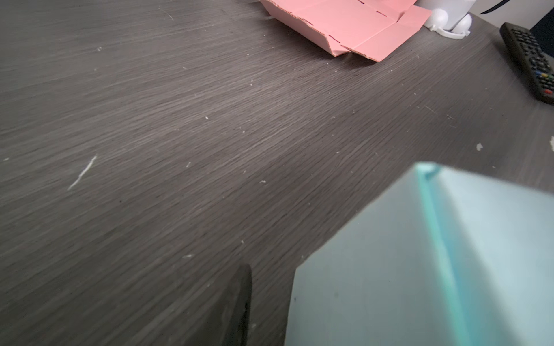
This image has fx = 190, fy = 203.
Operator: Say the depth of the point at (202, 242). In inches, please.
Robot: 4.5 inches
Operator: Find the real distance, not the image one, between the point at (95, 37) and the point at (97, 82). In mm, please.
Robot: 61 millimetres
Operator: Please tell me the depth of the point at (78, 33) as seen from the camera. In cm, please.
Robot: 18.1 centimetres
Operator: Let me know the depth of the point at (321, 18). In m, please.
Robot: 0.275 metres
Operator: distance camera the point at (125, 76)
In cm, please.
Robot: 16.6 centimetres
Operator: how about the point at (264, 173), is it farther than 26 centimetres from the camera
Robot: No
